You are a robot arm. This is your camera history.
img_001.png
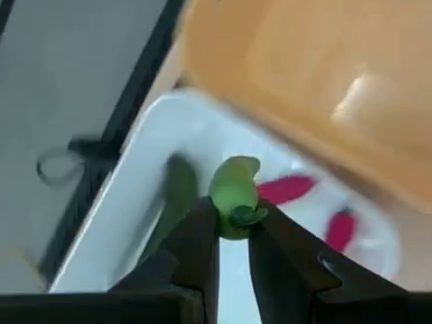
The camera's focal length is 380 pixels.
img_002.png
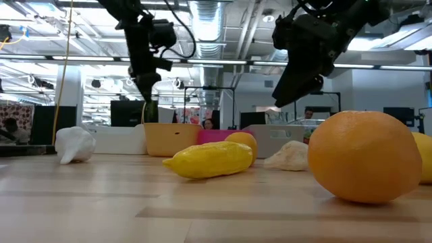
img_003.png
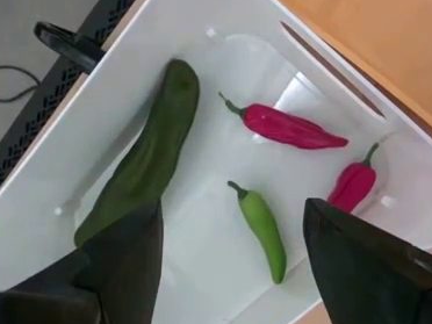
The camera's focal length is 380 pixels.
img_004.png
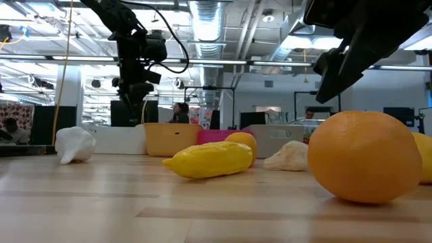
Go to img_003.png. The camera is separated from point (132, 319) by 0.077 metres.
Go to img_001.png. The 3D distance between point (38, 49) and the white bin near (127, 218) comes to 1.382 metres.
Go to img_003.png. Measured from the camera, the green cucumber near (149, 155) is 0.201 metres away.
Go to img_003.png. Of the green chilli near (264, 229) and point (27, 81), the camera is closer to the green chilli near (264, 229).
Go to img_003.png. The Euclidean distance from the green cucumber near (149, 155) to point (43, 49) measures 1.183 metres.
